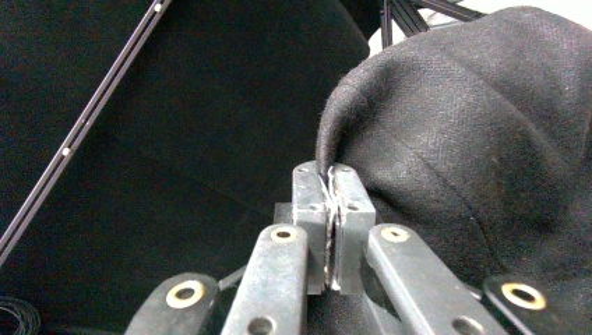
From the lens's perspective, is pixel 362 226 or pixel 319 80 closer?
pixel 362 226

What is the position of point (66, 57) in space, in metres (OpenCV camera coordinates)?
(-0.663, -0.317, 0.871)

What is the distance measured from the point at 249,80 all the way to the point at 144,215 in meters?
0.641

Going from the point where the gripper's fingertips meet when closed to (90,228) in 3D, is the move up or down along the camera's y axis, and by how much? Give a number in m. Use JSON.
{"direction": "down", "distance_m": 0.203}

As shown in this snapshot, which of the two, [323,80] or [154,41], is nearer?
[154,41]

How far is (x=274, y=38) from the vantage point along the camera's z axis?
3.908 ft

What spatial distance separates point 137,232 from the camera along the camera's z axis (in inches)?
43.89

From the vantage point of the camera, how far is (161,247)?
1.176 metres

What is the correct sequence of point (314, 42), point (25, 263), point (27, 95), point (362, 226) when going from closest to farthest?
point (362, 226), point (27, 95), point (25, 263), point (314, 42)

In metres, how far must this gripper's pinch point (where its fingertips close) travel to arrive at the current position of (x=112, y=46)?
1.054

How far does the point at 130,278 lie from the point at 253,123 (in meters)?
0.764

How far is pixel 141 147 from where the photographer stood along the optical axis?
104.2cm

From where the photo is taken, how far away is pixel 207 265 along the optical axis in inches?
50.83

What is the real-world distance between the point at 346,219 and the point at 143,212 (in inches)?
46.56

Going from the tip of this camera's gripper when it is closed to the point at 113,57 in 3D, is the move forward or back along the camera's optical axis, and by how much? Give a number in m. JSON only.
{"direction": "forward", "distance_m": 0.814}

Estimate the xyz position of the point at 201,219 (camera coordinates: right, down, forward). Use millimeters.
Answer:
(-377, 212, 1221)

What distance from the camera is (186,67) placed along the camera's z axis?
1051mm

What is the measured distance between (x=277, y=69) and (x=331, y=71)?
282 millimetres

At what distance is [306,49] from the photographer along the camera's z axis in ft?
4.191

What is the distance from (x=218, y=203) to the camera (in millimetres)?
1237

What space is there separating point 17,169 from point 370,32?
1554 mm

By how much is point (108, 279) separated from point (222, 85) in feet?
2.750

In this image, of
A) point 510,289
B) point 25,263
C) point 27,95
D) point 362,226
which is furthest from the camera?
point 25,263

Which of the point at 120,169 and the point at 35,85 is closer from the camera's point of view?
the point at 35,85

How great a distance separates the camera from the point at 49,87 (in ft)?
2.851

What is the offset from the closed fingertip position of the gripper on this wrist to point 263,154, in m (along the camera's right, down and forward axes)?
(-0.145, -0.061, 1.172)

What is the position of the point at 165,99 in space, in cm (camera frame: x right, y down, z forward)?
(-44.8, -23.2, 104.2)
